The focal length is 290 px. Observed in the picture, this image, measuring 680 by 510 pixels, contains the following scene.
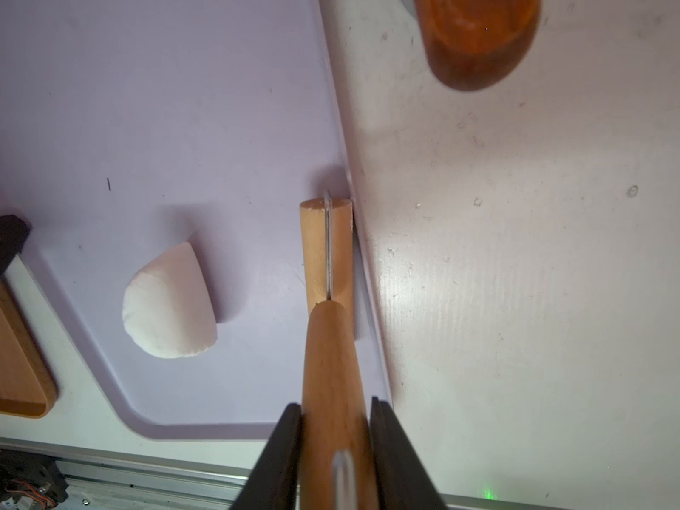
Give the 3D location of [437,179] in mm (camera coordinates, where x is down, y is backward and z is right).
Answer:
(-42, -169, 58)

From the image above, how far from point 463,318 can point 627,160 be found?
120 mm

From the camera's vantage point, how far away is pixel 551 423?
0.215 m

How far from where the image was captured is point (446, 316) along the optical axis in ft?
0.652

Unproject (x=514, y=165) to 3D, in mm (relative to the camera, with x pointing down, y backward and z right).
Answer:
(-47, -161, 99)

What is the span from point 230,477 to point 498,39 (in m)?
0.384

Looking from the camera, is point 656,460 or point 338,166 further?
point 656,460

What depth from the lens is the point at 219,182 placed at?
0.191m

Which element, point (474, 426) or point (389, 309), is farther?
point (474, 426)

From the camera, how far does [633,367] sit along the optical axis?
0.623 feet

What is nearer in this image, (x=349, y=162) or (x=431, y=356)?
(x=349, y=162)

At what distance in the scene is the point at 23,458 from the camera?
347mm

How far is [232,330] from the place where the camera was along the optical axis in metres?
0.232

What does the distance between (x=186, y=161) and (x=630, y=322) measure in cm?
30.2

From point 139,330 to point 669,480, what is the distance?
39.4cm

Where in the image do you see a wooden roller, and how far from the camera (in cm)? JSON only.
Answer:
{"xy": [315, 245], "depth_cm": 15.5}

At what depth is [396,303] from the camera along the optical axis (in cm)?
20.1

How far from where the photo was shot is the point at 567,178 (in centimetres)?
15.9
